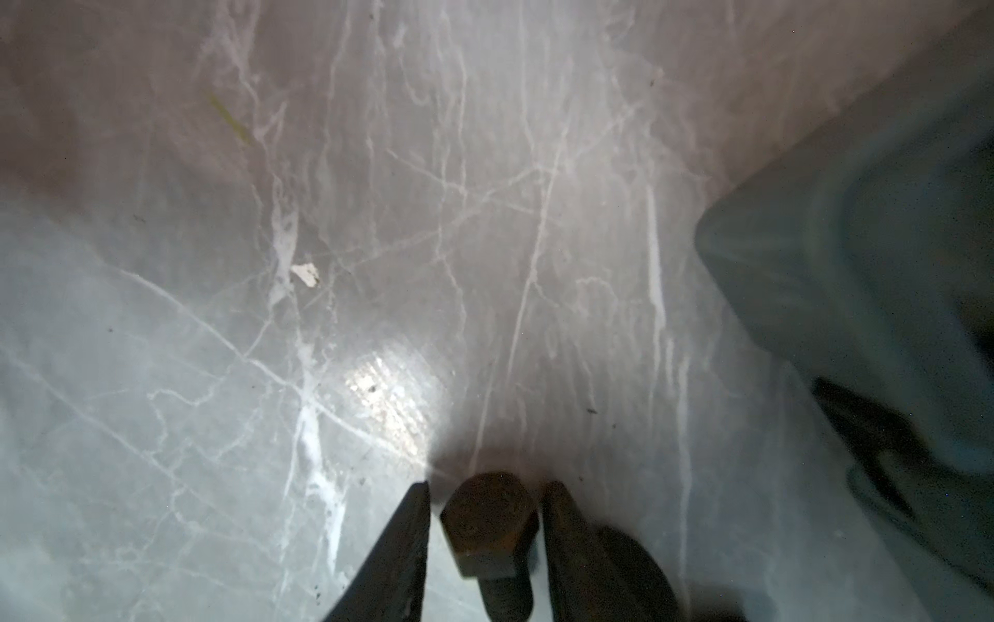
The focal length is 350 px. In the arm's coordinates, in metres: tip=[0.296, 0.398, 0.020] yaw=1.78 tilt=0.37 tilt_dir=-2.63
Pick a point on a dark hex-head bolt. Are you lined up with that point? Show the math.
Dark hex-head bolt: pixel (492, 512)
Going straight down, the gripper lands at: (482, 500)
Offset right in the picture ≈ 0.003 m
Offset up in the picture ≈ 0.004 m
Picture right, in the arm's axes = (cos(yaw), sin(yaw)) = (cos(1.78), sin(1.78)) = (-0.208, 0.978)
Picture up, in the arm's axes = (-sin(yaw), cos(yaw)) = (-0.978, -0.208)
Move = offset right × picture right + offset up × picture up = 0.003 × (-0.208, 0.978) + 0.004 × (-0.978, -0.208) = (-0.005, 0.002) m
Target = tip + move = (0.296, 0.398) + (-0.005, 0.002) = (0.291, 0.400) m
Distance to move = √((-0.005)² + 0.002²) = 0.005 m
Lined up (within 0.02 m)? 0.005 < 0.02, so yes
